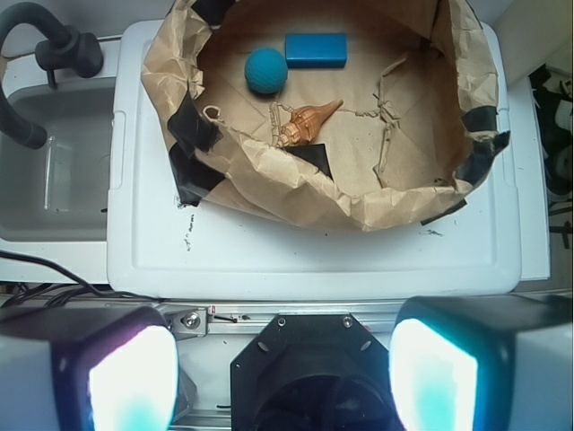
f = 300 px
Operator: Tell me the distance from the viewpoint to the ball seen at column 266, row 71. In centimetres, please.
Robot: 29.9cm or so.
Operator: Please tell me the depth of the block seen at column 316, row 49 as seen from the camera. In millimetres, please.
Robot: I'd say 317mm.
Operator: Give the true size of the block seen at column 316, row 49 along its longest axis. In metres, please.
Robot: Best guess, 0.068m.
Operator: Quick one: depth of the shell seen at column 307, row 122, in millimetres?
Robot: Estimated at 302mm.
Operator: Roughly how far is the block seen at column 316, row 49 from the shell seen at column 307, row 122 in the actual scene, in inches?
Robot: Approximately 3.5in.
